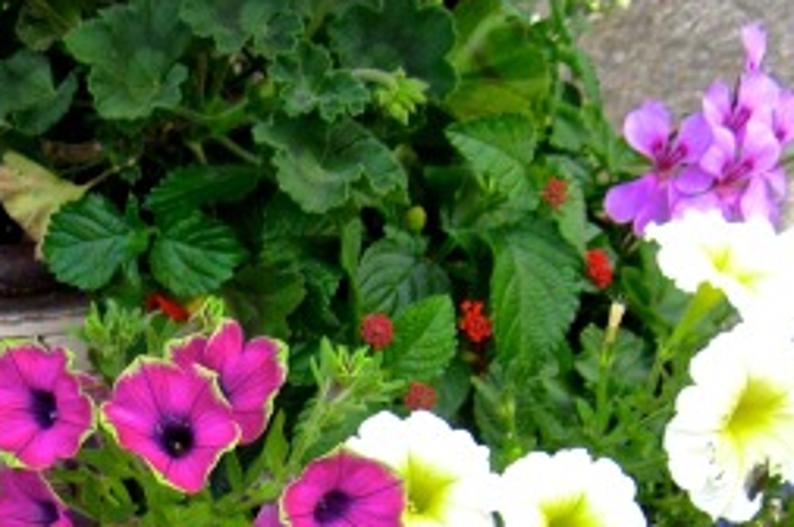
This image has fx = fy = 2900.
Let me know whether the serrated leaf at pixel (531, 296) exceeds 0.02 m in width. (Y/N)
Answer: Y
